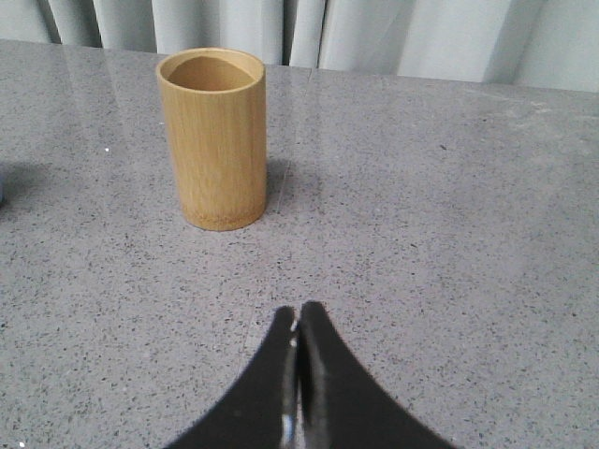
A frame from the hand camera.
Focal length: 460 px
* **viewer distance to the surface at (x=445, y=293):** 35.1 cm
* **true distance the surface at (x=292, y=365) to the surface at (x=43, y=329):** 28.8 cm
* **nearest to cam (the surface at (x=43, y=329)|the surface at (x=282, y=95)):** The surface at (x=43, y=329)
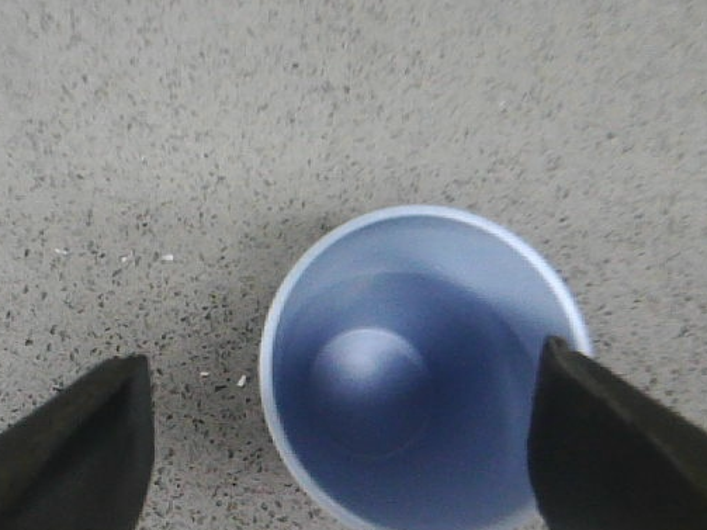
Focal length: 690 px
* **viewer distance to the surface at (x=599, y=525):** 9.7 cm
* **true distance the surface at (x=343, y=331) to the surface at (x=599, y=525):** 17.4 cm
